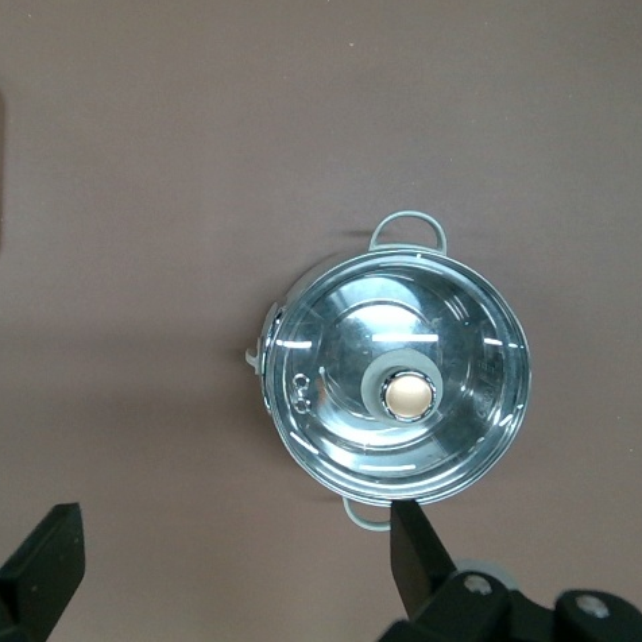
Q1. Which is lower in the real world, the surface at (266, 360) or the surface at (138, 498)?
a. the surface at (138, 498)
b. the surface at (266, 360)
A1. a

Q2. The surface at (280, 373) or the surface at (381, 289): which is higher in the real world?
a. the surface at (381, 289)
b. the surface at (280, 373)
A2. b

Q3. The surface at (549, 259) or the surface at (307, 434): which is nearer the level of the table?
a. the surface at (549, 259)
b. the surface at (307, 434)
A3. a

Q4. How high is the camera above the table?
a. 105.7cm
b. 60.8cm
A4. b

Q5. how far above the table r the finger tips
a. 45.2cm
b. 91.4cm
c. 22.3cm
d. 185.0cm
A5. a

